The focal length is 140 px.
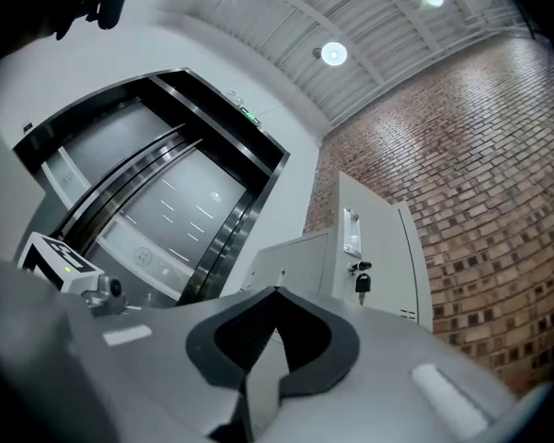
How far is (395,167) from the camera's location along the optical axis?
0.974m

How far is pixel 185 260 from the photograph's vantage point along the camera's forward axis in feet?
2.976

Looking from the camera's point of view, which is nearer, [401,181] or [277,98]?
[401,181]

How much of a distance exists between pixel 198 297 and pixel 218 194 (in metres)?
0.867

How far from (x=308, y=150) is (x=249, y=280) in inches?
97.59

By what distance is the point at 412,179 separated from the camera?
781mm

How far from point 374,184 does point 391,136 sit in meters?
0.806

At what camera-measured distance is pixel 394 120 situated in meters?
1.301

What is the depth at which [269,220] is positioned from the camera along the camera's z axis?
4.141ft

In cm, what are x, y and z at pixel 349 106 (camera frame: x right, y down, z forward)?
(184.2, -297.9, 279.9)

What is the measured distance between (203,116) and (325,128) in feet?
10.778

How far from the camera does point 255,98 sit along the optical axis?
2046mm

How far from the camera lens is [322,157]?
2.420 metres

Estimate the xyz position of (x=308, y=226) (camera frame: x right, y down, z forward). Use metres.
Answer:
(0.333, 0.055, 1.477)

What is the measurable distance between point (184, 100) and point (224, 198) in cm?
113.8

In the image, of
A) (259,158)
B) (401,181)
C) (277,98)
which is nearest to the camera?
(401,181)

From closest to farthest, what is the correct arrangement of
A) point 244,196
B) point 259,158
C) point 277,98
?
point 244,196 < point 259,158 < point 277,98

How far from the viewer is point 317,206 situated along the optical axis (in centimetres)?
159.2

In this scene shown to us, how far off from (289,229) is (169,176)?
118.4 centimetres

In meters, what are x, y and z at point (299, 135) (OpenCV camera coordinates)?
(0.424, -1.680, 2.492)

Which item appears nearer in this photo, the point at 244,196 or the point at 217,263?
the point at 217,263

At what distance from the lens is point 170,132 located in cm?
97.8
